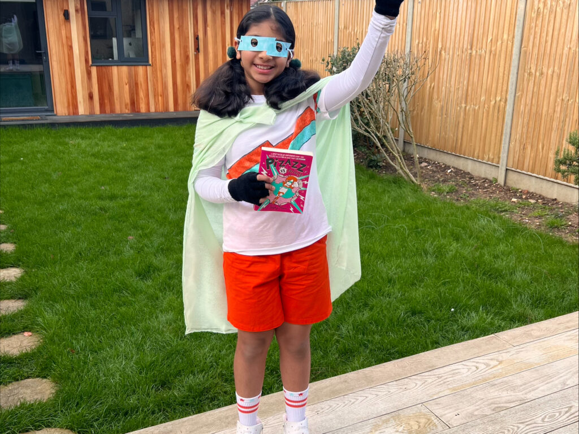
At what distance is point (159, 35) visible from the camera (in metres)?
10.8

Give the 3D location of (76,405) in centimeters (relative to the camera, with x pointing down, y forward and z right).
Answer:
(91, 269, -102)

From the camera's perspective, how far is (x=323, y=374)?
118 inches

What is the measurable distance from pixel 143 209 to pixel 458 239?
9.86 feet

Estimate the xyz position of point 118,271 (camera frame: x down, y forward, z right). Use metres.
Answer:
(0.40, 4.14, -1.27)

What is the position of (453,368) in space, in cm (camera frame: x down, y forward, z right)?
(76, 282, 83)

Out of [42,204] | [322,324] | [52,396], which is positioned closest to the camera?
[52,396]

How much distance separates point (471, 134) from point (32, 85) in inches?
312

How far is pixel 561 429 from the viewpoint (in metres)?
2.37

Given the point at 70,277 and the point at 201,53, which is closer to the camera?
the point at 70,277

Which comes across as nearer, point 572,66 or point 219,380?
point 219,380

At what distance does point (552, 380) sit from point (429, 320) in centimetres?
92

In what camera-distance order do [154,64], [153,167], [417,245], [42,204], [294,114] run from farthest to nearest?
[154,64] → [153,167] → [42,204] → [417,245] → [294,114]

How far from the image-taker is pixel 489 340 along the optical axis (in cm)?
310

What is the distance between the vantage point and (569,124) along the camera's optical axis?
5469 millimetres

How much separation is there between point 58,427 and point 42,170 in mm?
4910

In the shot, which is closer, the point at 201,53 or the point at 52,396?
the point at 52,396

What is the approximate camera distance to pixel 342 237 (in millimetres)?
2453

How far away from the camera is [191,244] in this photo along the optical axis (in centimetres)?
232

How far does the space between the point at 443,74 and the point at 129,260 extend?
478 centimetres

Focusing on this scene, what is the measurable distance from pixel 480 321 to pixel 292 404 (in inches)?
66.9

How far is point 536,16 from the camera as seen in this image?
5.74 meters

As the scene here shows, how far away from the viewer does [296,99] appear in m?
2.04
